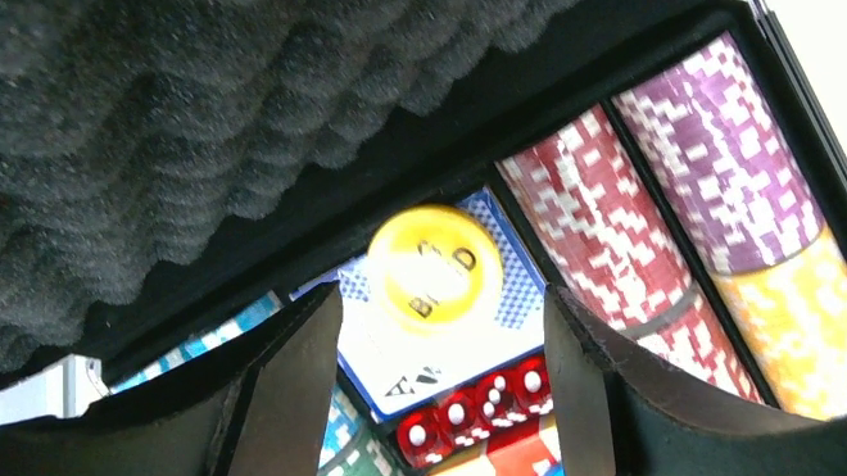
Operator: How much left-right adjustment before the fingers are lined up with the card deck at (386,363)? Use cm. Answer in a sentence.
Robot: Measured sideways from the fingers, the position of the card deck at (386,363) is 2.5 cm to the left.
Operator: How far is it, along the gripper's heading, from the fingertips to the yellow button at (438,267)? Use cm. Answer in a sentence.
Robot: Looking down the gripper's axis, the fingertips are behind the yellow button at (438,267) by 3.4 cm.
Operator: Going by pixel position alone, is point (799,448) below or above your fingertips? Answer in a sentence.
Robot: Point (799,448) appears below the fingertips in the 2D image.
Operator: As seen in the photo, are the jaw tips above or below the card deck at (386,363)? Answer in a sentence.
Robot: In the photo, the jaw tips are above the card deck at (386,363).
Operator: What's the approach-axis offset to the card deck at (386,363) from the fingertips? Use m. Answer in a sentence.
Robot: Counting only the direction the gripper points, the card deck at (386,363) is ahead of the jaw tips by 0.017 m.
